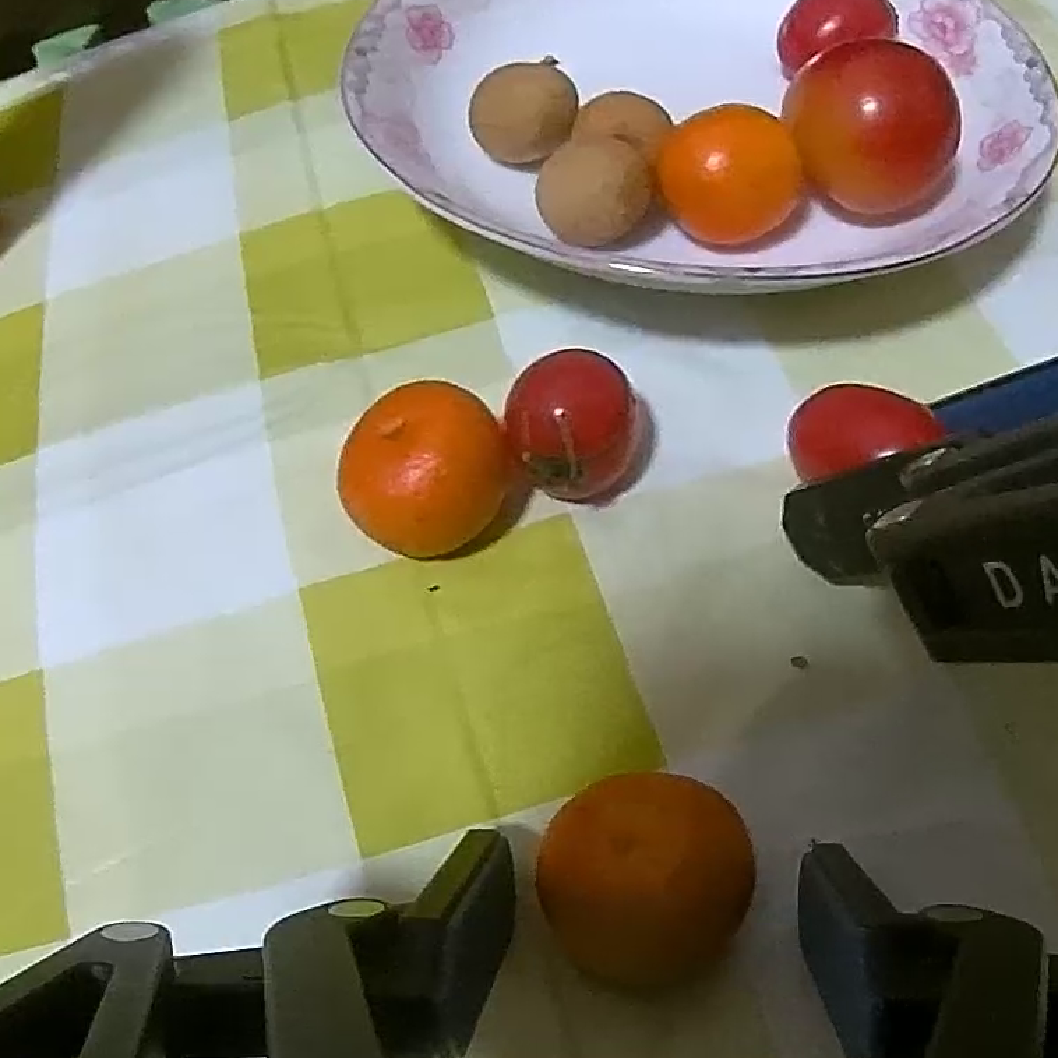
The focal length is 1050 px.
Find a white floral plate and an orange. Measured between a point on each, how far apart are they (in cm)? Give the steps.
White floral plate: pixel (667, 0), depth ≈ 27.8 cm
Orange: pixel (645, 877), depth ≈ 14.1 cm
Offset across the image ≈ 22.5 cm
Depth offset = 27.8 - 14.1 = 13.7 cm
Total distance = sqrt(offset across the image^2 + depth offset^2) = sqrt(22.5^2 + 13.7^2) = 26.3 cm
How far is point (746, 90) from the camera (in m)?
0.263
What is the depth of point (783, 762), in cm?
18.1
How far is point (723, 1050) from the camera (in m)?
0.156
